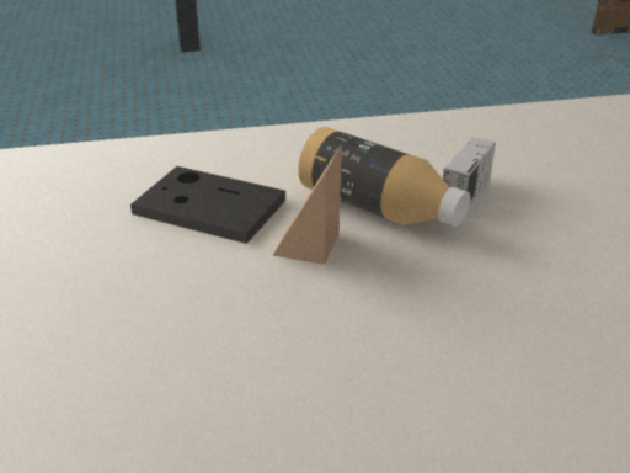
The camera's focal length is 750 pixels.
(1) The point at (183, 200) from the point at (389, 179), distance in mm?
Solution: 185
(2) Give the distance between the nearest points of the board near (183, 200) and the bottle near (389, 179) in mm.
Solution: 15
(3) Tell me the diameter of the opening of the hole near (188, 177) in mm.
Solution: 21
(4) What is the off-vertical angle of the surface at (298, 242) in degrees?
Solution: 0
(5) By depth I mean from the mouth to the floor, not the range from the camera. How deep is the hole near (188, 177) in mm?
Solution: 9
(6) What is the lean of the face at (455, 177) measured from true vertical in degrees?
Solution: 1
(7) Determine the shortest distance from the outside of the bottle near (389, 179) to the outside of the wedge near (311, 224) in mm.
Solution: 25
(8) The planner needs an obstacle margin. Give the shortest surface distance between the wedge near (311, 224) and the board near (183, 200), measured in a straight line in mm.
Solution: 20
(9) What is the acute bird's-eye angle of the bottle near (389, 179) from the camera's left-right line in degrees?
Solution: 37
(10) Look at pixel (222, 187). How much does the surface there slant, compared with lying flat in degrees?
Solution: 1
